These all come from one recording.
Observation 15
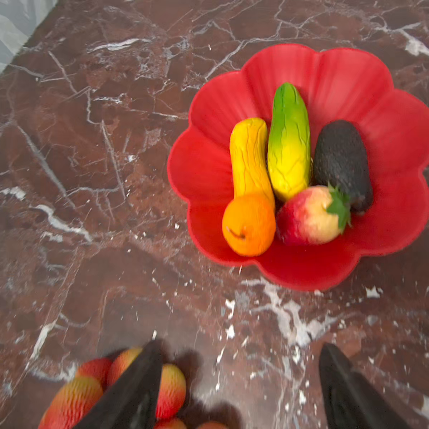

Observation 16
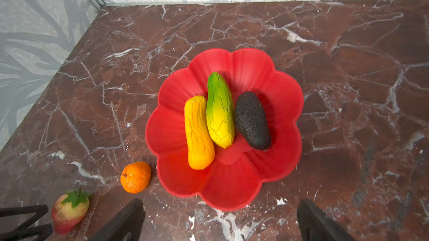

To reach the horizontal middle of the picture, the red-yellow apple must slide right.
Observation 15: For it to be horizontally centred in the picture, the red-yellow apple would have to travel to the left.
